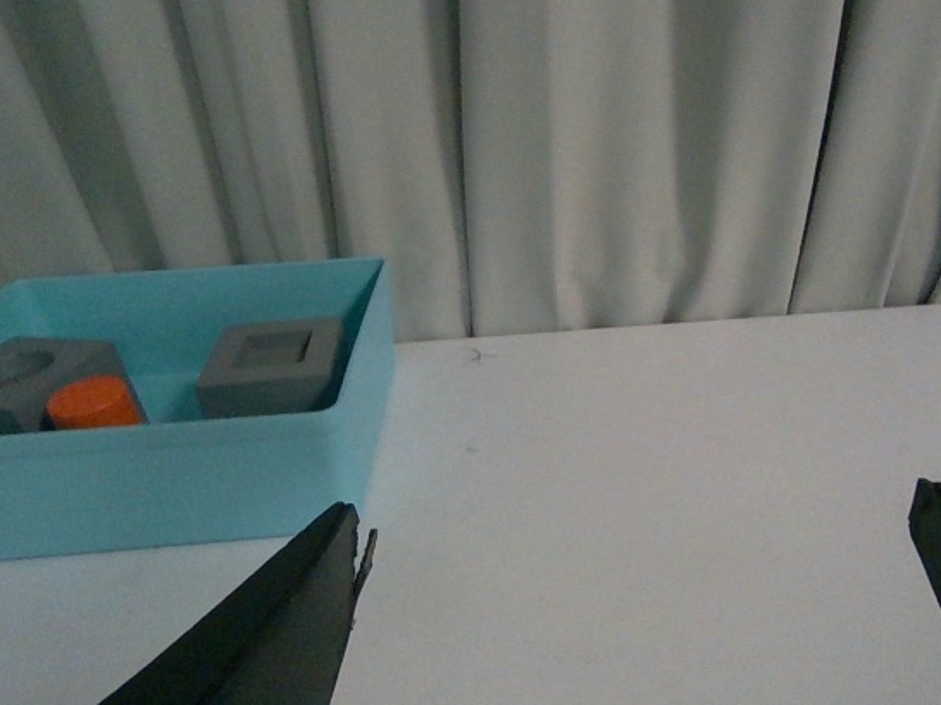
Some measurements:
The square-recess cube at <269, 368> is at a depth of 0.486 m.
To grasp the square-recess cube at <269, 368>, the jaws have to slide left.
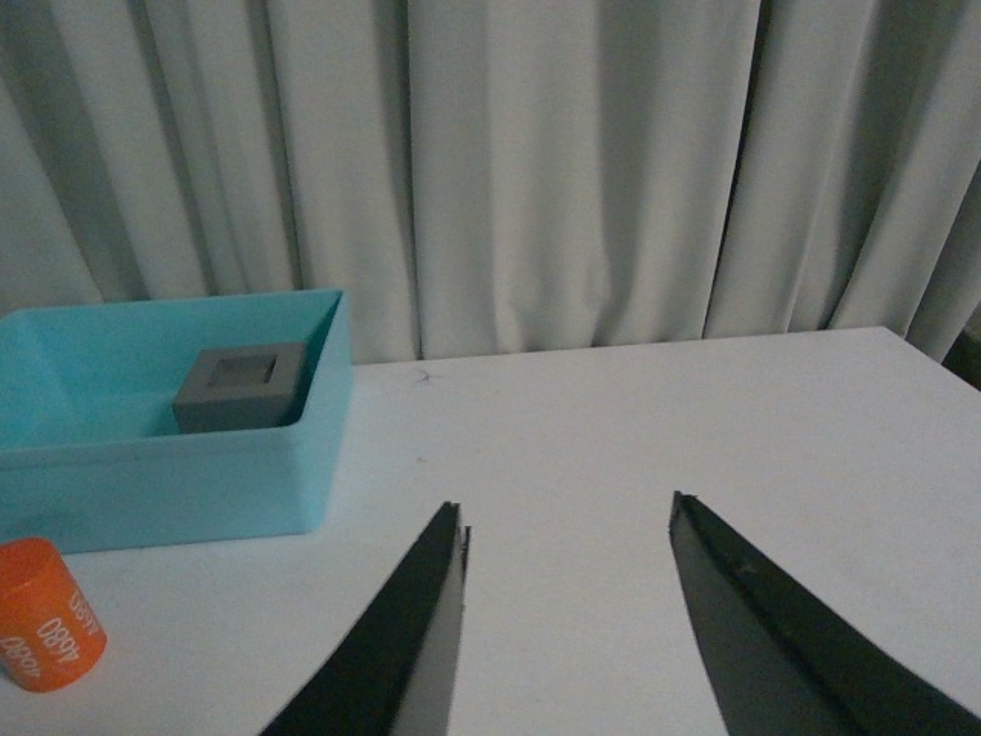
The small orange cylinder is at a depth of 0.344 m.
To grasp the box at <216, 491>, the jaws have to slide left.
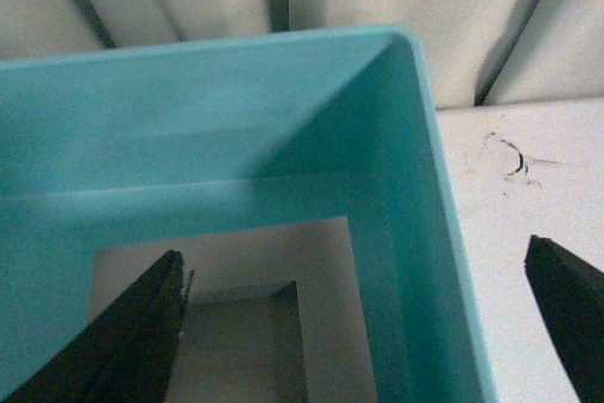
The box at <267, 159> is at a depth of 0.265 m.
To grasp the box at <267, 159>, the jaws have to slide left.
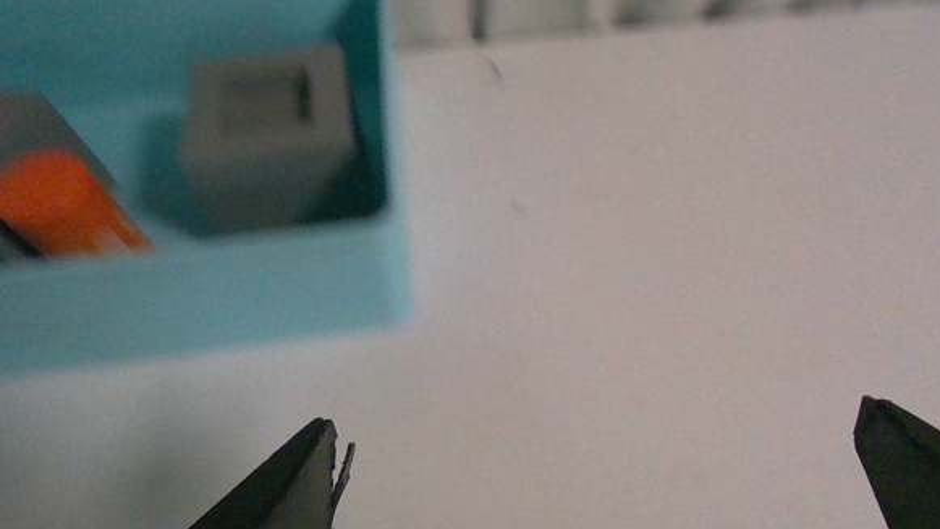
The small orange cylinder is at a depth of 0.332 m.
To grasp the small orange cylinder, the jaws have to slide left.
